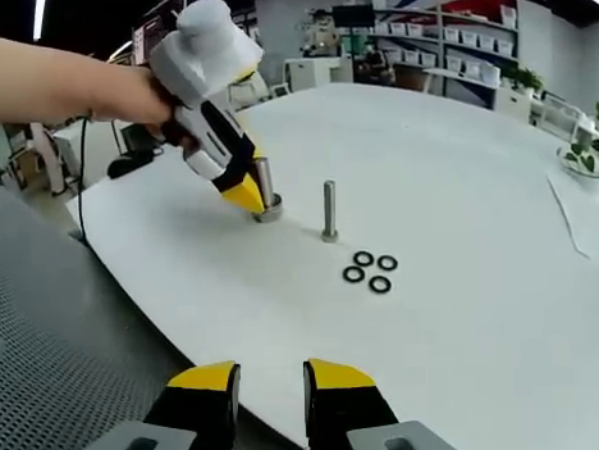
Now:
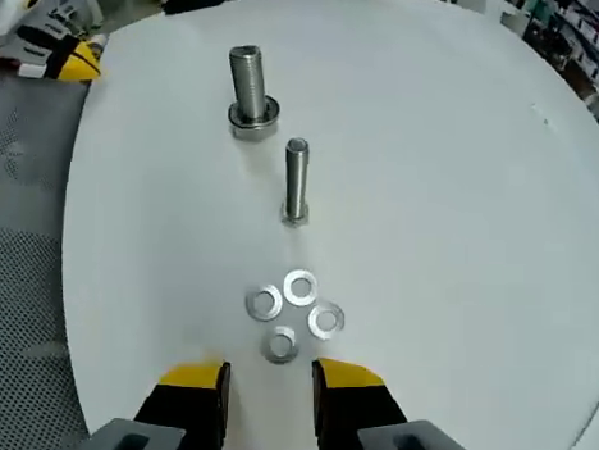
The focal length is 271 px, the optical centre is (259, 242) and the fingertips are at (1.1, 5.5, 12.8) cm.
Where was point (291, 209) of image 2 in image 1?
[330, 229]
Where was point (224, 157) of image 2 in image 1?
[264, 234]
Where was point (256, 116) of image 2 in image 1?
[269, 203]
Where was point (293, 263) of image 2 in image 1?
[352, 256]
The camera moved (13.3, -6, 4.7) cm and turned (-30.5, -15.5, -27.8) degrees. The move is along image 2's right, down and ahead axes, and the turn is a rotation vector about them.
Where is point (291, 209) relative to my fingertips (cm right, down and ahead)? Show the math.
In image 1: (330, 229)
Lens distortion: small
With the camera's turn undone = (330, 229) rotated by (30.5, 15.5, 27.8) degrees = (473, 129)
Disparity in x = 473 - 291 = 182 px
Pixels from centre = 473 - 259 = 214 px
Depth = (focal length * move right - pixels from centre * move ahead) / disparity = (271 * 13.3 - 214 * 4.7) / 182 = (3604.3 - 1005.8) / 182 = 2598.5 / 182 = 14.3 cm
Right of the camera = (x - centre x) * depth / focal length = (291 - 259) * 14.3 / 271 = 1.7 cm
Down from the camera = (y - centre y) * depth / focal length = (209 - 242) * 14.3 / 271 = -1.7 cm
Offset = (right, down, depth) - fingertips = (1.7, -1.7, 14.3) - (1.1, 5.5, 12.8) = (0.6, -7.2, 1.5) cm
Would closing now pinch that exact spot? no
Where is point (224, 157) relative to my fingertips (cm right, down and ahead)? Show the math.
In image 1: (264, 234)
Lens distortion: small
With the camera's turn undone = (264, 234) rotated by (30.5, 15.5, 27.8) degrees = (391, 98)
Disparity in x = 391 - 224 = 167 px
Pixels from centre = 391 - 259 = 132 px
Depth = (focal length * move right - pixels from centre * move ahead) / disparity = (271 * 13.3 - 132 * 4.7) / 167 = (3604.3 - 620.4) / 167 = 2983.9 / 167 = 17.9 cm
Right of the camera ~ -2.4 cm
Down from the camera ~ -5.8 cm
Offset = (right, down, depth) - fingertips = (-2.4, -5.8, 17.9) - (1.1, 5.5, 12.8) = (-3.5, -11.3, 5.1) cm
Would closing now pinch that exact spot? no
